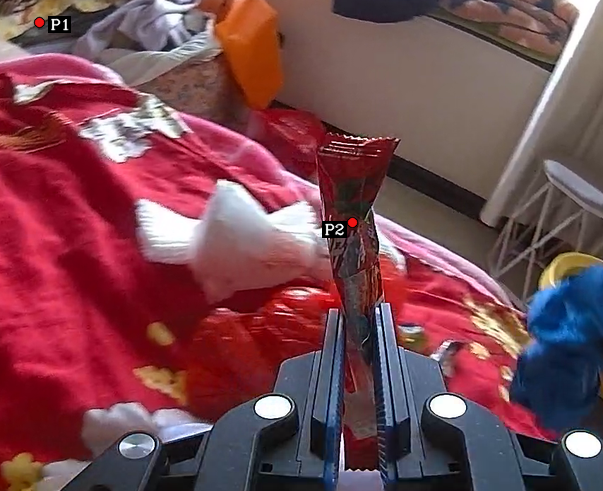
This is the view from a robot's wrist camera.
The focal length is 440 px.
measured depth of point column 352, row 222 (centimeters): 11.2
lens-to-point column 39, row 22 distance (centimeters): 120.4
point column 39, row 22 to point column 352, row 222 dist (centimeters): 165.6
